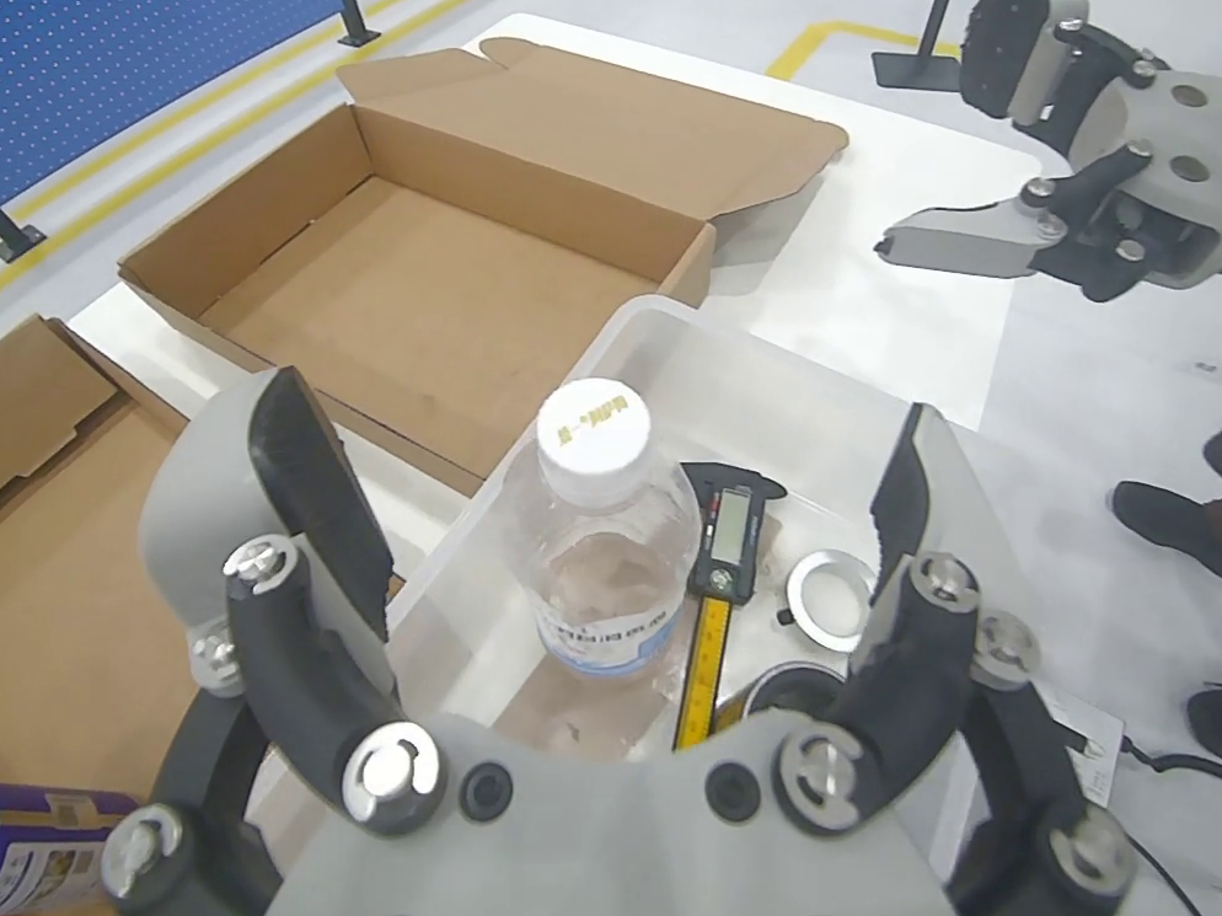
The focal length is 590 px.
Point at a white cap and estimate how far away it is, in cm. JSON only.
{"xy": [596, 424], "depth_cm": 14.8}
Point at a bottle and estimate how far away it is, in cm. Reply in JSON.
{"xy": [606, 524], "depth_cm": 16.5}
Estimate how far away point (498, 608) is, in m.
0.293
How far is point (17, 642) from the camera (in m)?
0.289
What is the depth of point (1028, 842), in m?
0.064
